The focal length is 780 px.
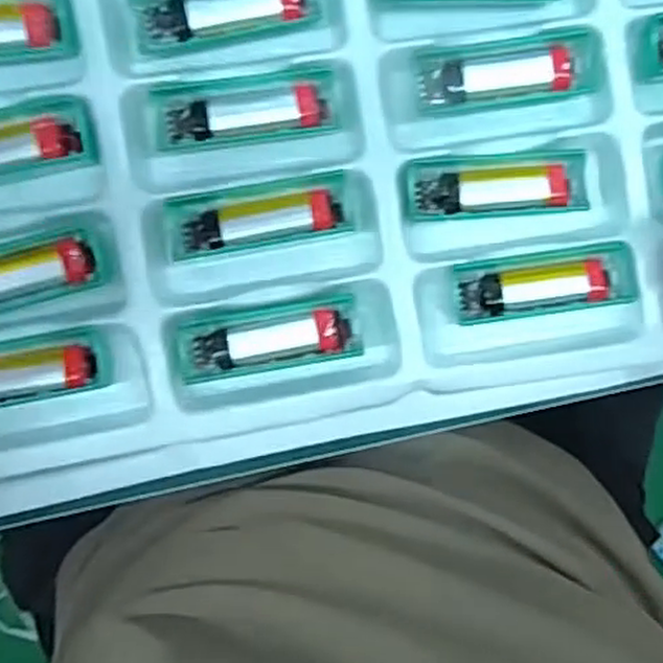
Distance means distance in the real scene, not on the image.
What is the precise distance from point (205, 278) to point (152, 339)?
0.035 m

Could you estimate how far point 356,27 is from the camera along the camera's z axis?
13.42 inches

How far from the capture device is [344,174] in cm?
35.0

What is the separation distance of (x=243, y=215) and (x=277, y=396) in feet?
0.271

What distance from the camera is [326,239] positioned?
1.162 feet

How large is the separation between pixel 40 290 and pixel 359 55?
0.171m

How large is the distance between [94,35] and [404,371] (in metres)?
0.195

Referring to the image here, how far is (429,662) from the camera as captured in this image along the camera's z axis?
279 millimetres

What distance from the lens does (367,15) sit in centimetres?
34.0

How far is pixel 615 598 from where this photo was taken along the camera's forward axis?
12.85 inches

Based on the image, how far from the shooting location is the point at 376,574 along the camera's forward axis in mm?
335

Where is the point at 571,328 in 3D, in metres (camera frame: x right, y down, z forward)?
(0.112, -0.001, 0.349)

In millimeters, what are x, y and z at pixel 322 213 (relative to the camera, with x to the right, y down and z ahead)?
(-2, -52, 347)

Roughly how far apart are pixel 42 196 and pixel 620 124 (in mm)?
252

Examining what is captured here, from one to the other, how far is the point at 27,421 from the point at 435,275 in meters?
0.192

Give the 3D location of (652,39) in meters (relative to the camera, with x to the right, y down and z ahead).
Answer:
(0.145, -0.131, 0.333)

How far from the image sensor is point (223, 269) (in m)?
0.353

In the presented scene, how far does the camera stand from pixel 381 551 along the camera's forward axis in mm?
349
